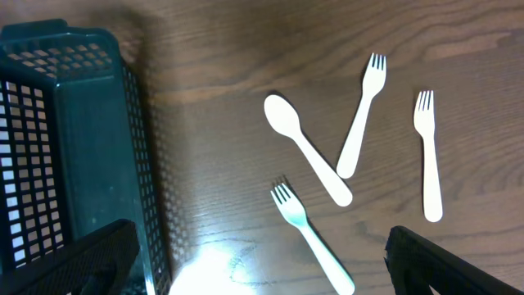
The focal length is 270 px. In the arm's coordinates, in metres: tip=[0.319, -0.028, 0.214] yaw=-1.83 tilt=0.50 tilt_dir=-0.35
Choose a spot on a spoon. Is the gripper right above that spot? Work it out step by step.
Spoon: pixel (281, 113)
Where the gripper would land: (250, 187)
Gap right in the picture ≈ 0.035 m
Gap up in the picture ≈ 0.088 m
Picture right, in the arm's axes = (cos(yaw), sin(yaw)) = (cos(-1.83), sin(-1.83)) = (-0.256, -0.967)
Picture up, in the arm's axes = (-sin(yaw), cos(yaw)) = (0.967, -0.256)
Move = gap right × picture right + gap up × picture up = 0.035 × (-0.256, -0.967) + 0.088 × (0.967, -0.256) = (0.076, -0.056) m
Target = tip + move = (0.319, -0.028) + (0.076, -0.056) = (0.395, -0.084) m
Length of the move = √(0.076² + (-0.056)²) = 0.094 m
Lined up (within 0.02 m)? 0.094 ≥ 0.02, so no
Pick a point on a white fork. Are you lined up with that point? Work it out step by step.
White fork: pixel (424, 106)
Where the gripper would land: (250, 187)
Gap right in the picture ≈ 0.214 m
Gap up in the picture ≈ 0.100 m
Picture right, in the arm's axes = (cos(yaw), sin(yaw)) = (cos(-1.83), sin(-1.83)) = (-0.256, -0.967)
Picture up, in the arm's axes = (-sin(yaw), cos(yaw)) = (0.967, -0.256)
Move = gap right × picture right + gap up × picture up = 0.214 × (-0.256, -0.967) + 0.100 × (0.967, -0.256) = (0.042, -0.233) m
Target = tip + move = (0.319, -0.028) + (0.042, -0.233) = (0.361, -0.261) m
Length of the move = √(0.042² + (-0.233)²) = 0.237 m
Lined up (within 0.02 m)? 0.237 ≥ 0.02, so no
